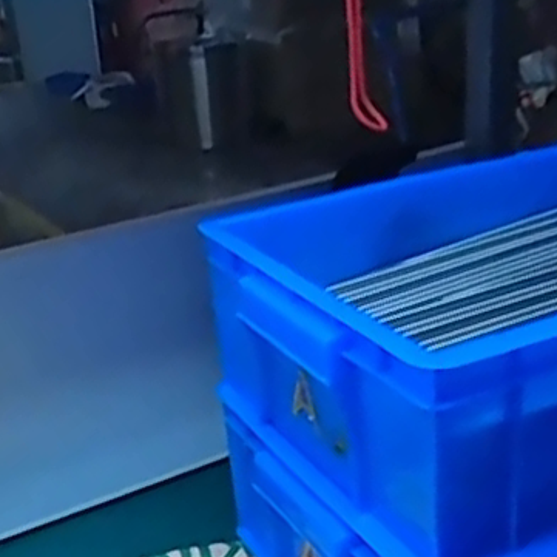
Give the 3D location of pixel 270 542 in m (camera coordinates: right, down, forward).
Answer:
(-0.005, 0.184, 0.643)

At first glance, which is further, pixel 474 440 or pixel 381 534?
pixel 381 534

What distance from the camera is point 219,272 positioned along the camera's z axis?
599 millimetres

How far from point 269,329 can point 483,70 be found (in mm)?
397

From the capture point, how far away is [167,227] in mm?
739

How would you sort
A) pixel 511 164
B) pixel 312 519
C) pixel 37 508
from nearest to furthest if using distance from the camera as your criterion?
pixel 312 519 → pixel 511 164 → pixel 37 508

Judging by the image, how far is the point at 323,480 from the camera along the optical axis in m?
0.532

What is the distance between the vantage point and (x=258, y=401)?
0.606 m

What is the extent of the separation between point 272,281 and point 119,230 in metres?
0.274

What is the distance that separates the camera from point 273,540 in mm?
640

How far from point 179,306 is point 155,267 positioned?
0.040m

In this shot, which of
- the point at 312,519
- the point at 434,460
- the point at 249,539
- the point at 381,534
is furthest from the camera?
the point at 249,539

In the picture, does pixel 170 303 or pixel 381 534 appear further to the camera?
pixel 170 303

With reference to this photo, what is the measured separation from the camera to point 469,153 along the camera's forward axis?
0.847 meters

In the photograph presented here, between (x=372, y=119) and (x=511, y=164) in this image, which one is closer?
(x=372, y=119)

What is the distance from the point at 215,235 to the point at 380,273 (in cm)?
13.4

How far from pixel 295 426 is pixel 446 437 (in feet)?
0.528

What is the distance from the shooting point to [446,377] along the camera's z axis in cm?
40.6

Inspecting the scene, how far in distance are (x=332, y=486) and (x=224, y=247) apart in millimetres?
158

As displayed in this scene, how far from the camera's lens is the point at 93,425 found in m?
0.840

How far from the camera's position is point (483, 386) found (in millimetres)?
420

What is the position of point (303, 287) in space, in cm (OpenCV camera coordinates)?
(1.3, 0.5, 49.0)

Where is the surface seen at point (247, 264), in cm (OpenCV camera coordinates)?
(-1.8, -0.8, 54.9)
